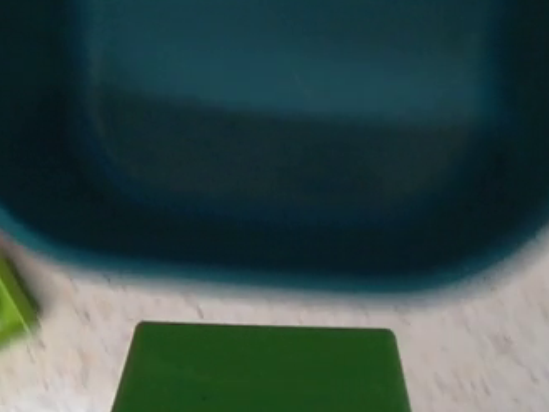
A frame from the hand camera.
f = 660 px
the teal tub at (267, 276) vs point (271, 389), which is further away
The teal tub at (267, 276)
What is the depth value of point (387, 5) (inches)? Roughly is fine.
8 in
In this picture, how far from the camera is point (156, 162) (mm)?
222 mm
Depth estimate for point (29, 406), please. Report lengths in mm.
235 mm
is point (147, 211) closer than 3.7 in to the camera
Nope
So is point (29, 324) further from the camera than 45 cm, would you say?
Nope
